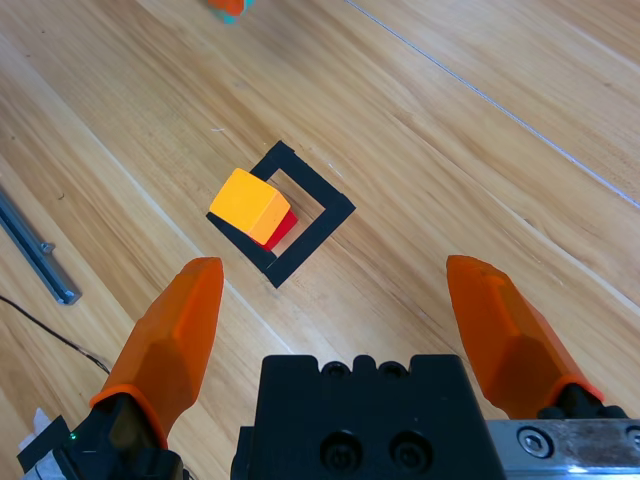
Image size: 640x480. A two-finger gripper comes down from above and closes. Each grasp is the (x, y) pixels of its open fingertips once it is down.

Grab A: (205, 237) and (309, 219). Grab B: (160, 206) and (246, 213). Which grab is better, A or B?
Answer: A

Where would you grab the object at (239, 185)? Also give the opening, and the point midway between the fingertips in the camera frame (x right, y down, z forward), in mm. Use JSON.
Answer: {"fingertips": [[236, 243], [274, 180]], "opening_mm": 59, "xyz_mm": [-51, -29, 313]}

